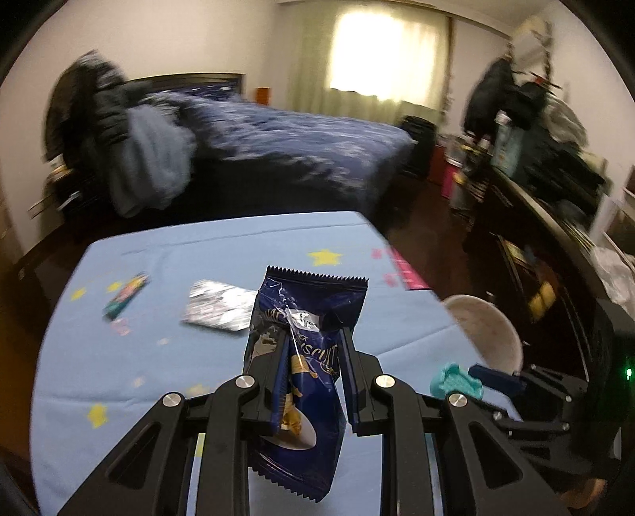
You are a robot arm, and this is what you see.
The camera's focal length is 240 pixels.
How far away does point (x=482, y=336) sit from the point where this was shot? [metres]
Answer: 0.458 metres
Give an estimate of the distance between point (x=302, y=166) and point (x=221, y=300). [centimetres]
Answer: 52.5 centimetres
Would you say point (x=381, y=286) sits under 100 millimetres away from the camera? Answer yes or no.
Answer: no
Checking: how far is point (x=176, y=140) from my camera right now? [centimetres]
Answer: 63.1 centimetres
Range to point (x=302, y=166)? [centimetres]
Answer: 66.0 centimetres
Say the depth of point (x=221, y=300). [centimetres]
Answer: 26.9 centimetres
